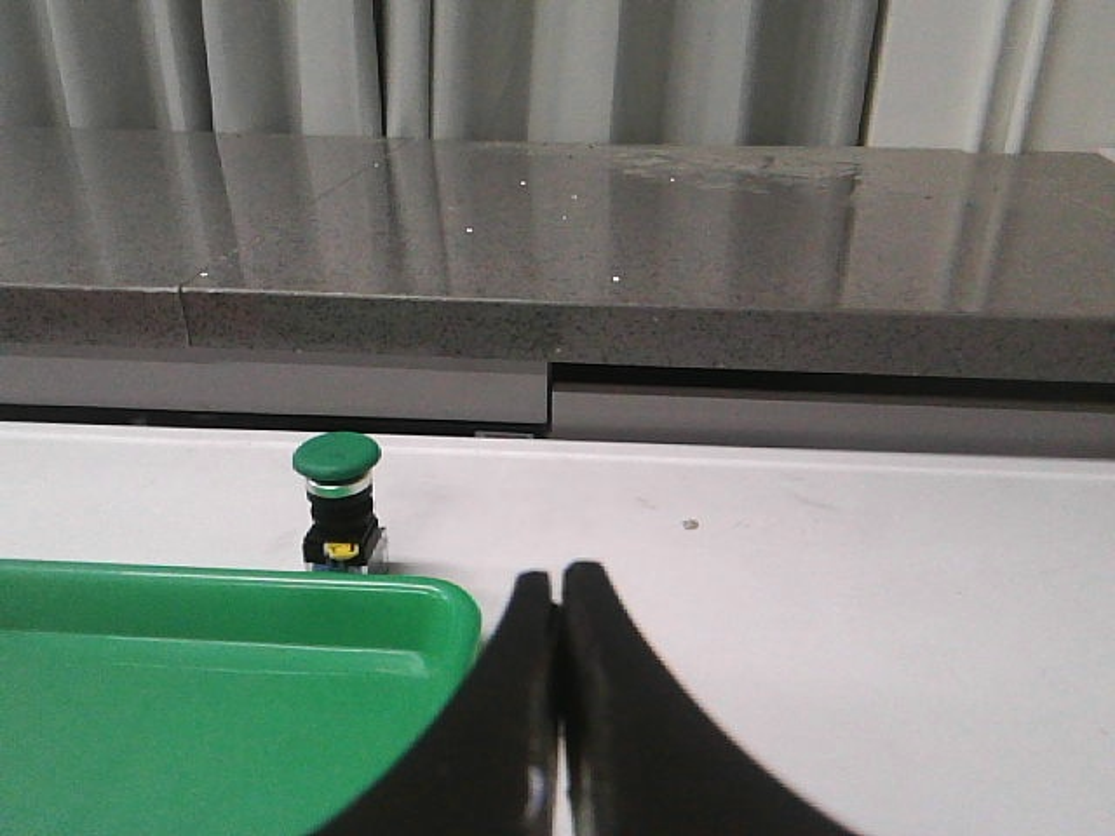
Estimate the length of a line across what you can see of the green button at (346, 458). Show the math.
Actual span ≈ 3.7 cm
Endpoints: (293, 458), (378, 458)
Span in pixels = 378 − 293 = 85 px
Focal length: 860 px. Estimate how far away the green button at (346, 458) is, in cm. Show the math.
Depth = focal length × actual span / span in pixels = 860 × 3.7 / 85 = 37.4 cm
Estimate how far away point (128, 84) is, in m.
1.00
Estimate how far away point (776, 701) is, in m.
0.35
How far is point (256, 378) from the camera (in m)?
0.56
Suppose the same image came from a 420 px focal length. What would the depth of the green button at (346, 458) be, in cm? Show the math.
Depth = focal length × actual span / span in pixels = 420 × 3.7 / 85 = 18.3 cm
